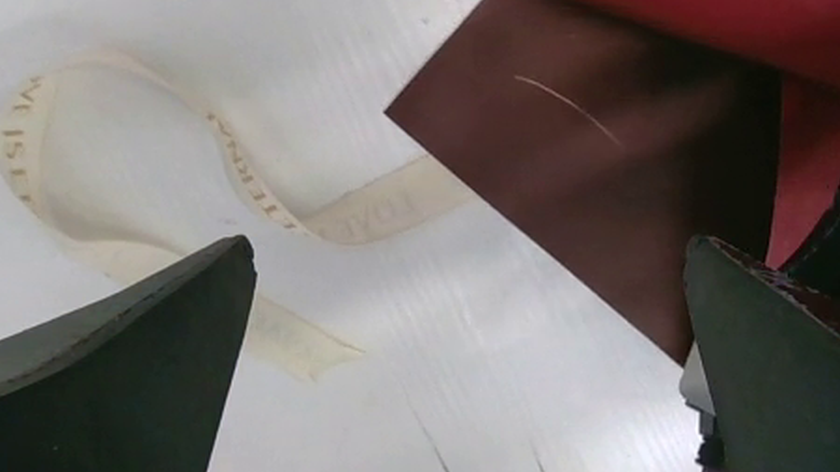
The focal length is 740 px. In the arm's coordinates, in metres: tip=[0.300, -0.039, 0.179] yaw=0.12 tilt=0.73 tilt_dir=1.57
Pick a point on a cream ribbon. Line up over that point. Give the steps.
Cream ribbon: pixel (419, 191)
Going straight down, the gripper lands at: (432, 149)
Offset right in the image ≈ -0.005 m
Offset up in the image ≈ -0.019 m
Image right, in the arm's axes = (cos(yaw), sin(yaw)) = (cos(0.12), sin(0.12)) = (0.993, 0.120)
Image up, in the arm's axes = (-sin(yaw), cos(yaw)) = (-0.120, 0.993)
Move = offset right × image right + offset up × image up = -0.005 × (0.993, 0.120) + (-0.019) × (-0.120, 0.993) = (-0.003, -0.019) m
Target = tip + move = (0.300, -0.039) + (-0.003, -0.019) = (0.297, -0.058) m
Distance to move = √((-0.003)² + (-0.019)²) = 0.019 m
Lined up already (within 0.02 m)? 0.019 < 0.02, so yes
